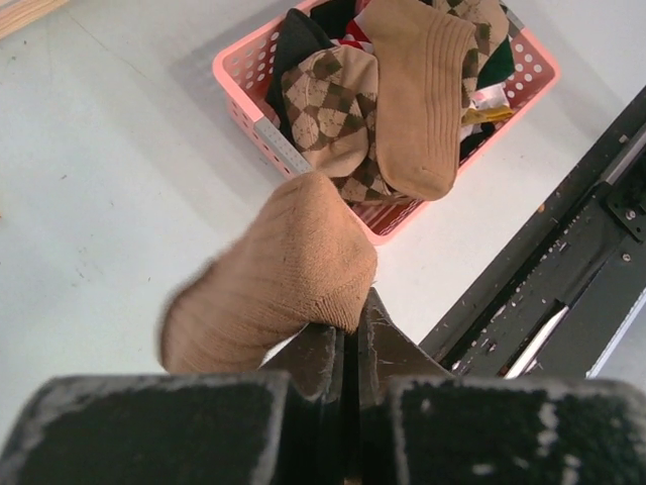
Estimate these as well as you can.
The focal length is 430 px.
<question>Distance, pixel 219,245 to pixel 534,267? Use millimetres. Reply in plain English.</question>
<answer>Straight line: 336 mm.</answer>
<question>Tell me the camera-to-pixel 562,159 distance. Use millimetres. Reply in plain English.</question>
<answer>It's 510 mm away.</answer>
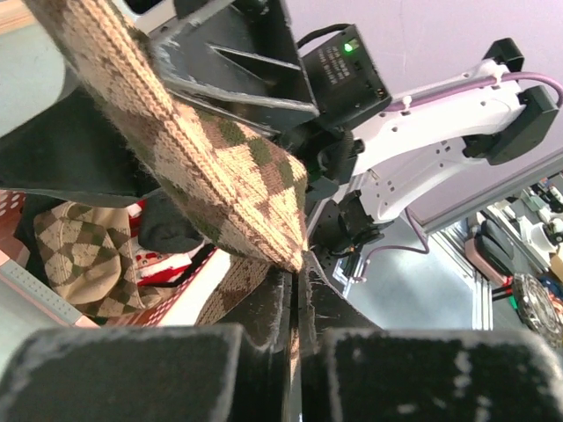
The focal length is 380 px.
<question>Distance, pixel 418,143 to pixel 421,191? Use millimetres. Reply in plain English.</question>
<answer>Straight line: 180 mm.</answer>
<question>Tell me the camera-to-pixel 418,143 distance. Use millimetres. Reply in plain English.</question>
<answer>It's 360 mm away.</answer>
